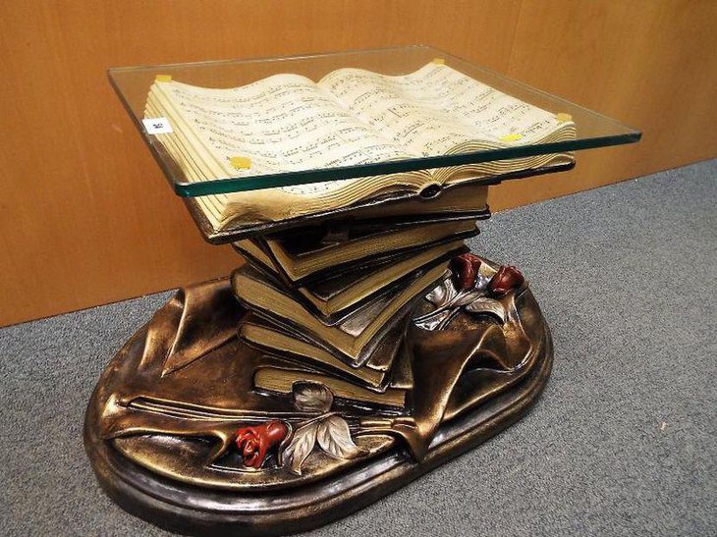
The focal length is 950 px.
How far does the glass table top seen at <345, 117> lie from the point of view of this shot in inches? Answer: 42.5in
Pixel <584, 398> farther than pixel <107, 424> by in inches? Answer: 8.3in
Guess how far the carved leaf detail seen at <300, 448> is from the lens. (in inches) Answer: 43.1in
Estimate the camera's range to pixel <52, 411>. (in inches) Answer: 48.3in
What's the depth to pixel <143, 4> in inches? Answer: 49.7in
